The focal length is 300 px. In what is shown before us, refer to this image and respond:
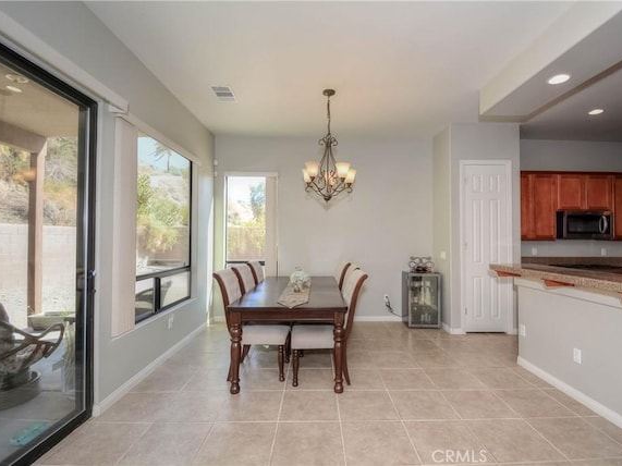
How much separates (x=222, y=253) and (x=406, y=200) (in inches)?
118

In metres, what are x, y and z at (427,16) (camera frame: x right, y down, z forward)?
(0.81, -1.50, 2.06)

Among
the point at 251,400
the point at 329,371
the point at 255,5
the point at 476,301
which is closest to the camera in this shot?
the point at 255,5

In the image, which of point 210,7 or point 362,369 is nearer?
point 210,7

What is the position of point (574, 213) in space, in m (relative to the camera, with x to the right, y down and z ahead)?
(3.72, -0.27, 4.12)

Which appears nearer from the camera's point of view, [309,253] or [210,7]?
[210,7]

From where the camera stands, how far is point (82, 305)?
2160 millimetres

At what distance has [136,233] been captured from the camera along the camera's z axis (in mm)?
2771

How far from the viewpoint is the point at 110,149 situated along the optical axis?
236 centimetres

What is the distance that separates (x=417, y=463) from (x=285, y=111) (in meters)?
3.56

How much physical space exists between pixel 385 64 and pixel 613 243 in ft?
15.4

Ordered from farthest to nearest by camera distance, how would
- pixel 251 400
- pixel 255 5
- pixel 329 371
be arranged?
pixel 329 371, pixel 251 400, pixel 255 5

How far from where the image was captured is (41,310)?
6.25 feet

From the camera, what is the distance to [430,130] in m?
4.30

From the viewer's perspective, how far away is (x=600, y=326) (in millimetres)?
2119

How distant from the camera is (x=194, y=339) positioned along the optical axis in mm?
3888

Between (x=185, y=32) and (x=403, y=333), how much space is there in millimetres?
4029

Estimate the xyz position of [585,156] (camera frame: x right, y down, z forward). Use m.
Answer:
(4.24, -1.18, 4.50)

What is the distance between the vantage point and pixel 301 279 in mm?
3129

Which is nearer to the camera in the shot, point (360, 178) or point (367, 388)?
point (367, 388)

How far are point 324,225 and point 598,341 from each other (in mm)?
3331

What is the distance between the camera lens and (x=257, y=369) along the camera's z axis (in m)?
2.99

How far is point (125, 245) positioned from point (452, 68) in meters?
3.24
